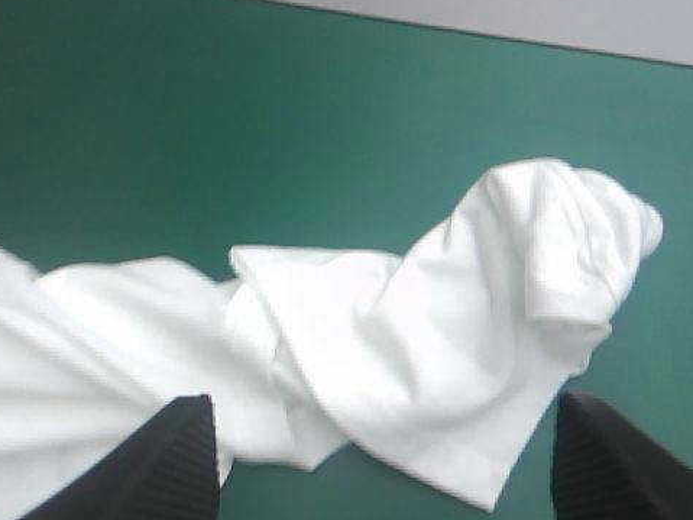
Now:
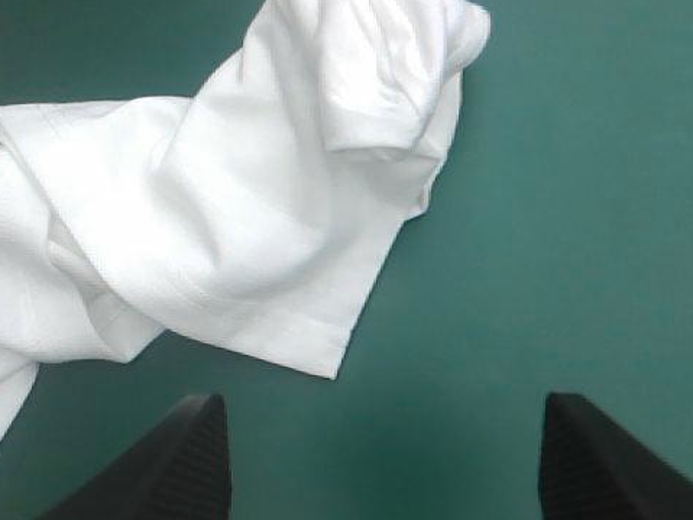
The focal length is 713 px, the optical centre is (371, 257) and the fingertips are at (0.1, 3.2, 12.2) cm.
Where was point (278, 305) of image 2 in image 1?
[451, 437]
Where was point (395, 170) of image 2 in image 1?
[572, 336]
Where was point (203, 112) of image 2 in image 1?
[411, 270]
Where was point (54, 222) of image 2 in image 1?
[280, 346]
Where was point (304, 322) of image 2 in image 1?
[471, 455]
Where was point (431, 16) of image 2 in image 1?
[631, 222]
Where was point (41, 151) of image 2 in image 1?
[276, 287]
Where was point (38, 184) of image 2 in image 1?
[272, 315]
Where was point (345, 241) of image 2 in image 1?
[514, 389]
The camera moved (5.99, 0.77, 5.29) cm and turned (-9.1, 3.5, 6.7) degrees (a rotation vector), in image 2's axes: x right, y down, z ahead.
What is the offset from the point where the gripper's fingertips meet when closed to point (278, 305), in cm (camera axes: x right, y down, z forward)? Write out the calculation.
Same point in image 1: (451, 437)
Lens distortion: small
Without the rotation = (451, 437) rotated by (9.1, -3.5, -6.7) degrees = (419, 312)
Parallax in x = 419 − 278 = 141 px
Pixels from centre = 419 − 371 = 48 px
Depth = (focal length × move right − pixels from centre × move ahead) ÷ parallax = (713 × 5.99 − 48 × 5.29) ÷ 141 = (4270.87 − 253.92) ÷ 141 = 4016.95 ÷ 141 = 28.5 cm
Right of the camera = (x − centre x) × depth ÷ focal length = (278 − 371) × 28.5 ÷ 713 = -3.7 cm
Down from the camera = (y − centre y) × depth ÷ focal length = (305 − 257) × 28.5 ÷ 713 = 1.9 cm
Offset = (right, down, depth) − fingertips = (-3.7, 1.9, 28.5) − (0.1, 3.2, 12.2) = (-3.8, -1.3, 16.3) cm
If I closed now, would that point be between the fingertips? no
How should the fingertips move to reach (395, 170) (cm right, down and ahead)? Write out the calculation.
Same point in image 1: (572, 336)
Lens distortion: small
Without the rotation = (572, 336) rotated by (9.1, -3.5, -6.7) degrees = (526, 201)
Parallax in x = 526 − 395 = 131 px
Pixels from centre = 526 − 371 = 155 px
Depth = (focal length × move right − pixels from centre × move ahead) ÷ parallax = (713 × 5.99 − 155 × 5.29) ÷ 131 = (4270.87 − 819.95) ÷ 131 = 3450.92 ÷ 131 = 26.3 cm
Right of the camera = (x − centre x) × depth ÷ focal length = (395 − 371) × 26.3 ÷ 713 = 0.9 cm
Down from the camera = (y − centre y) × depth ÷ focal length = (170 − 257) × 26.3 ÷ 713 = -3.2 cm
Offset = (right, down, depth) − fingertips = (0.9, -3.2, 26.3) − (0.1, 3.2, 12.2) = (0.8, -6.4, 14.1) cm
If I closed now, would that point be between the fingertips? no
